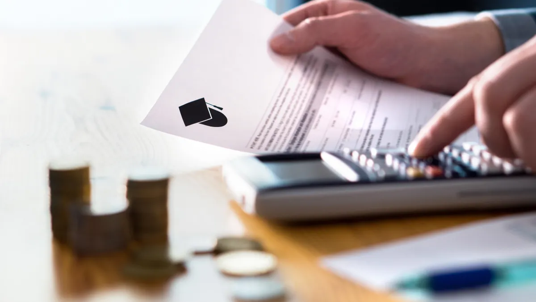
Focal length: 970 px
(1) Along the viewing direction, how far away is the pen barrel? Reply in plain English.
Solution: The pen barrel sits about 35.8 centimeters away.
(2) Checking: how far is the gold coin at column 246, row 262 from my camera right now? Reply in plain English.
Solution: Estimated at 39.9 centimeters.
(3) please estimate depth for the calculator keypad
Reply in plain English.
Solution: Its depth is about 49.6 centimeters.
(4) How far away does the spot at column 334, row 105 sit from the point where this was shot? Reply in plain English.
Solution: Roughly 68.4 centimeters from the viewpoint.
(5) How far away does the spot at column 62, row 208 sit from the point where this was shot? Reply in plain English.
Solution: It's roughly 43.6 centimeters from the lens.
(6) For the log: distance between the pen barrel at column 461, row 279 and the calculator keypad at column 436, row 163? Reply in plain English.
Solution: About 14.4 centimeters.
(7) I need to know: is the spot at column 366, row 202 over 20 centimeters from the camera? Write 1 for yes and 0 for no.
Solution: 1
(8) What depth does the camera see the spot at column 436, row 208 at? Reply in plain English.
Solution: About 46.0 centimeters.
